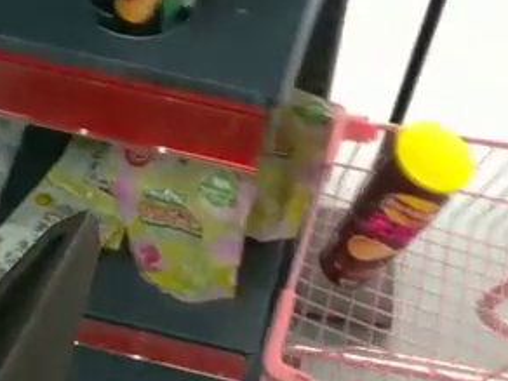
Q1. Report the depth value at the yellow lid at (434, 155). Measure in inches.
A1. around 18.2 in

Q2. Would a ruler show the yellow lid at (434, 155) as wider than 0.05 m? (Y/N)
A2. Y

